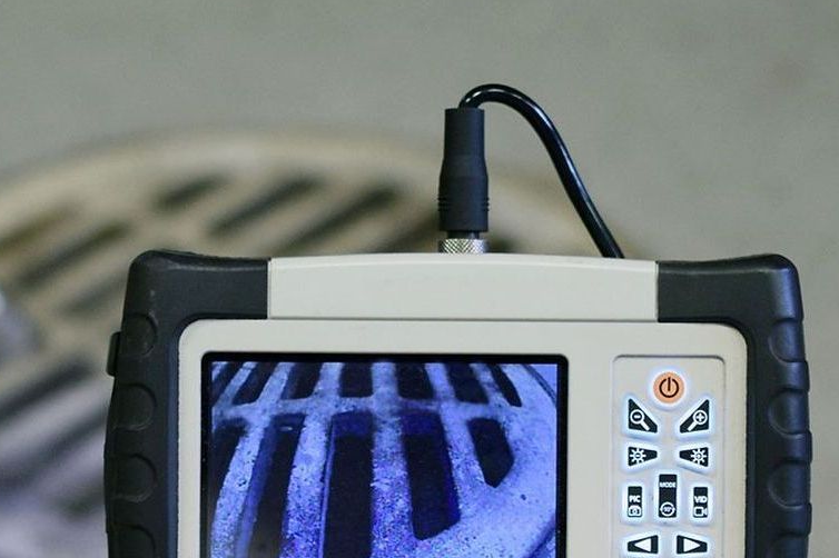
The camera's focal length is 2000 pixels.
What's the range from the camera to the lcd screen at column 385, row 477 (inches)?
Approximately 21.8 in

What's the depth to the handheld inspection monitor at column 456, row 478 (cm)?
Approximately 55.4 cm

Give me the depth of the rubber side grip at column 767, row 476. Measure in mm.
Approximately 542 mm

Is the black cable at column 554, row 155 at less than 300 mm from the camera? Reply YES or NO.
NO

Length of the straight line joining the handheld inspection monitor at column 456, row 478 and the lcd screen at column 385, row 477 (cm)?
Approximately 2.0 cm

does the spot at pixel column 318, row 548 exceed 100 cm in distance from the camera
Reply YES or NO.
NO

